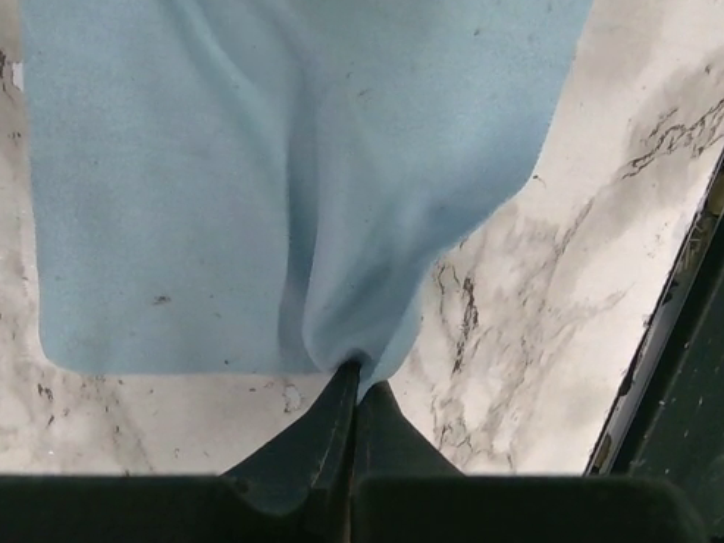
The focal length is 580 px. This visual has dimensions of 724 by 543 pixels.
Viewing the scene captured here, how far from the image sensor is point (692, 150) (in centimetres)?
16.3

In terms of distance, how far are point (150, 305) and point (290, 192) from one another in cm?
4.2

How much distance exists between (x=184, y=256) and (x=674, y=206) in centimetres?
14.0

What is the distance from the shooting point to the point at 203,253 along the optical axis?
0.444ft

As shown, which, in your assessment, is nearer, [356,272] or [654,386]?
[356,272]

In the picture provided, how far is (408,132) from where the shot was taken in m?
0.138

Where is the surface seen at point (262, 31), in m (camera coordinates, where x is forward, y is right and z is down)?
(0.121, -0.020, -0.049)

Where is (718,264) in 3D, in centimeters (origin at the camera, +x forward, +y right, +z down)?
(18.8, 12.0, -0.2)

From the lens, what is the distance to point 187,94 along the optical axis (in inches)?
4.81

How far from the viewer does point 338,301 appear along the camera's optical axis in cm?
14.9

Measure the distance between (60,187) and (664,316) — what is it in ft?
0.602

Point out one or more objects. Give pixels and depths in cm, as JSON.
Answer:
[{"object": "blue cloth", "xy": [297, 154], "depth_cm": 13.4}]

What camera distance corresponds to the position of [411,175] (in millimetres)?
141

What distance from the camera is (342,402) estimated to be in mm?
113

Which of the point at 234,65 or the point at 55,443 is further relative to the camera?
the point at 55,443

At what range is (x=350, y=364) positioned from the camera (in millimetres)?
147

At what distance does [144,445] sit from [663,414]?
179mm
